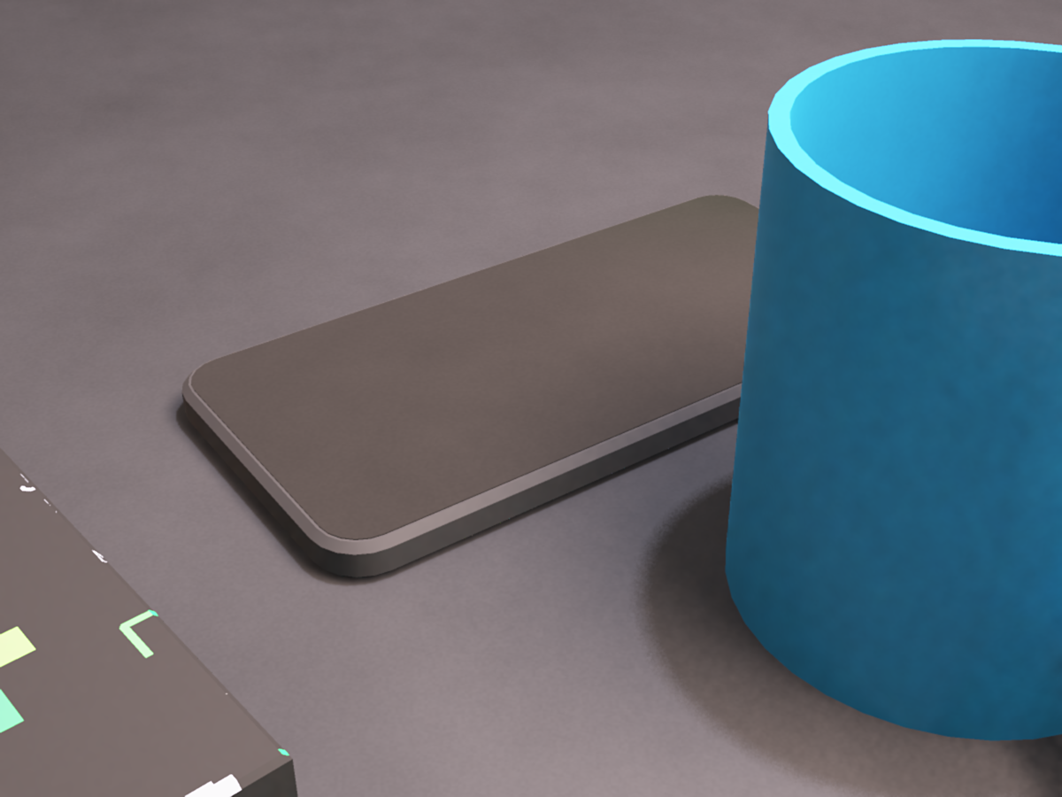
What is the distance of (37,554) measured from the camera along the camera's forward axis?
19.0 centimetres

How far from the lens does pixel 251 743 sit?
0.534ft

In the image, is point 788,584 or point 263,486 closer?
point 788,584

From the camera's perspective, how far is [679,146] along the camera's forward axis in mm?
395

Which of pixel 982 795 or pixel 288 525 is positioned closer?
pixel 982 795

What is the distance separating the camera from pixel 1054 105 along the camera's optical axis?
0.753ft

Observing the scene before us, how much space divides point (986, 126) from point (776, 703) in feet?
0.330

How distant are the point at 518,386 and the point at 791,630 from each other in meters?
0.082

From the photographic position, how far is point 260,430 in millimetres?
267

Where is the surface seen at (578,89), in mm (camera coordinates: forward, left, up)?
(430, -14, 94)

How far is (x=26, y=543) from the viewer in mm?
192

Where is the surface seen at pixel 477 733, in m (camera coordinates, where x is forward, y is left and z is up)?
(0.215, 0.008, -0.051)

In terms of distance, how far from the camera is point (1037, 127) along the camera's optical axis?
0.762 feet

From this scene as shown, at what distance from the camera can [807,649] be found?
0.724 feet

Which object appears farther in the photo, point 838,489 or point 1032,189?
point 1032,189

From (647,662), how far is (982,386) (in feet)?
0.246

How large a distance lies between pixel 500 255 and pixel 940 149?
0.130 m

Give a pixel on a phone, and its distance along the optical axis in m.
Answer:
(488, 387), 0.279 m
